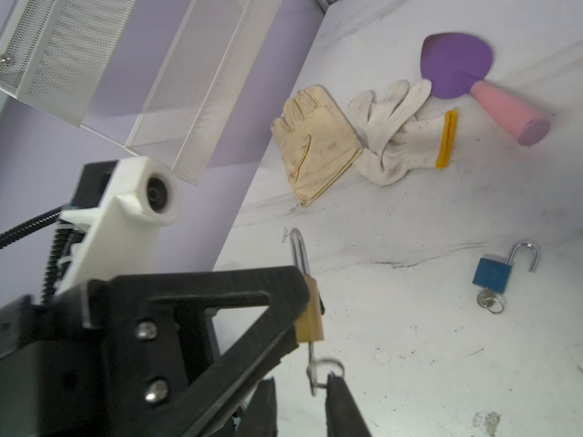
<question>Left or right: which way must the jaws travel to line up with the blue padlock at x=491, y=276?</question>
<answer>right</answer>
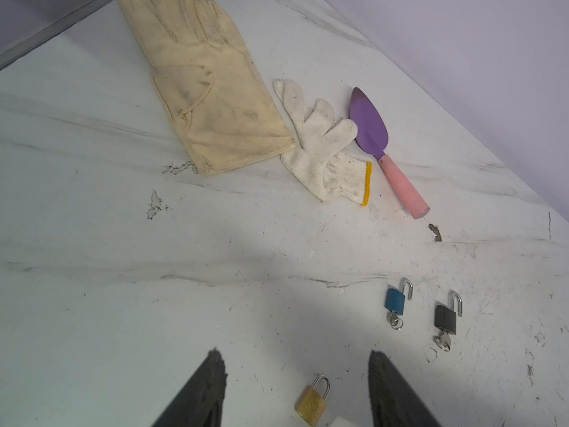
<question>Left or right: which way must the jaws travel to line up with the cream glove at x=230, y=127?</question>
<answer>left</answer>
